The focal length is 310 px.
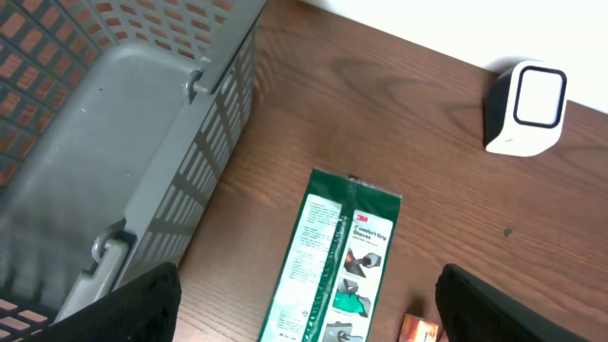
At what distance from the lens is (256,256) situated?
422 mm

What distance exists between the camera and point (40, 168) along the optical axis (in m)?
0.40

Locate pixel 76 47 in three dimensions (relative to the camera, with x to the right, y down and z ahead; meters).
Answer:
(-0.300, -0.161, 0.398)

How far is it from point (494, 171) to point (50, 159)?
0.65 m

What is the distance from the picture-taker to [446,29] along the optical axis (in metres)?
0.49

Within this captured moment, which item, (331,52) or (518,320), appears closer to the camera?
(518,320)

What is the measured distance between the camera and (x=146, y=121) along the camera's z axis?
43.4 centimetres

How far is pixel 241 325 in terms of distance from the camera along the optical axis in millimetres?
398

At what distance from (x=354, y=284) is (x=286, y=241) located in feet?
0.36

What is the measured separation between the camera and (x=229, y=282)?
16.14 inches

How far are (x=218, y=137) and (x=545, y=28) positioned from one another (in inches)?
18.74

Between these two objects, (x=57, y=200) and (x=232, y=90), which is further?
(x=57, y=200)

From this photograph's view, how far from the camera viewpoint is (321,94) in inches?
19.43

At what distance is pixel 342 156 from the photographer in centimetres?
47.0

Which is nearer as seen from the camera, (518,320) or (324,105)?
(518,320)

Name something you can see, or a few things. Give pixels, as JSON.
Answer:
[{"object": "large grey mesh basket", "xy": [113, 123]}]

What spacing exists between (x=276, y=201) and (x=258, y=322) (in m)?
0.16

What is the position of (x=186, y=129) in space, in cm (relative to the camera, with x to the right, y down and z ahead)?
(-7.3, -2.5, 18.7)
